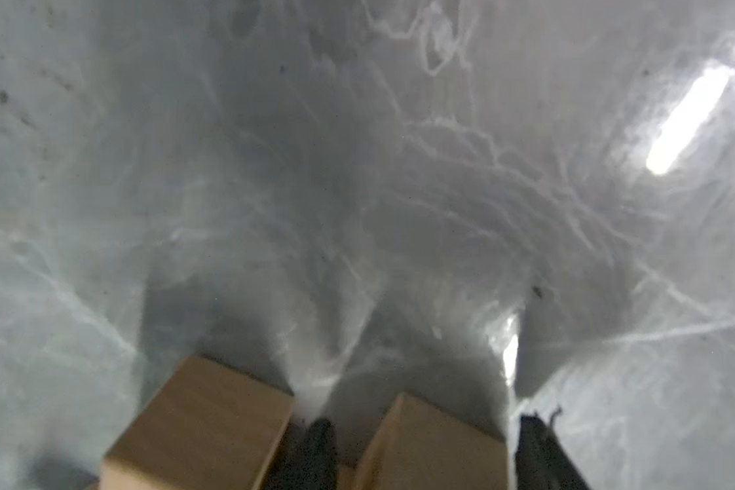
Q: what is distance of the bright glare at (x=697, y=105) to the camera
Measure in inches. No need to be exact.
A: 3
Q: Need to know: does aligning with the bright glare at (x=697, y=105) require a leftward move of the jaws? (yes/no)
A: No
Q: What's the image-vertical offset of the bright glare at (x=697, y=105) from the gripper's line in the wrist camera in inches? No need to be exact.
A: up by 3
